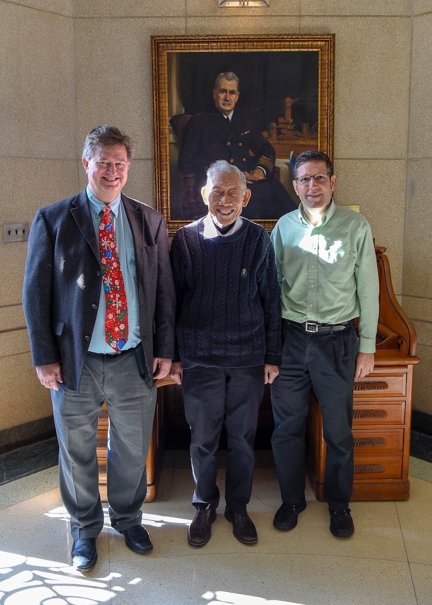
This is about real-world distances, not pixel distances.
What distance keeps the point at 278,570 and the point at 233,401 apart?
72 cm

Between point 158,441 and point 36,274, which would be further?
point 158,441

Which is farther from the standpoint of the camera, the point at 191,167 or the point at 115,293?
the point at 191,167

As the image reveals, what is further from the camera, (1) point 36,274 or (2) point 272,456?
(2) point 272,456

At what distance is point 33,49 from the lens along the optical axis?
3.33 meters

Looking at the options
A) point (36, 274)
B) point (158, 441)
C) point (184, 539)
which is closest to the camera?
point (36, 274)

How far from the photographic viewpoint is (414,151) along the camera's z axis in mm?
3541

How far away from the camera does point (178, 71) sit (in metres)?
3.39

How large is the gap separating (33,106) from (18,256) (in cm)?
91

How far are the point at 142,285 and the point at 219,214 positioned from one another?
0.43 metres

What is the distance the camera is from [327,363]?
2.48 metres

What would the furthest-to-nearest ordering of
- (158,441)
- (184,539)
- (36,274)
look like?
(158,441), (184,539), (36,274)

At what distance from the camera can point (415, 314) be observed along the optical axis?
3699 millimetres

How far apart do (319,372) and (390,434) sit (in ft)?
2.29

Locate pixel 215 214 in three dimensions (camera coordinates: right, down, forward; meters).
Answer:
(0.00, -0.36, 2.30)

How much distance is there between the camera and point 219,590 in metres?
2.23

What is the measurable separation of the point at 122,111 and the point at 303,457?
2334 mm

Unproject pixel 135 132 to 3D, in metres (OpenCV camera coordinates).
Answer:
(-0.51, -1.07, 3.53)

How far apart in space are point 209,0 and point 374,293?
2.15 m

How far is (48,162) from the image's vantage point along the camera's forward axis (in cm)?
347

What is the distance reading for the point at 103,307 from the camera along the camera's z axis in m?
2.16

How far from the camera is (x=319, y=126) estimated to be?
11.3 feet

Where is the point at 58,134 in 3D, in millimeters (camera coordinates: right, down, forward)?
(-983, -1049, 3479)
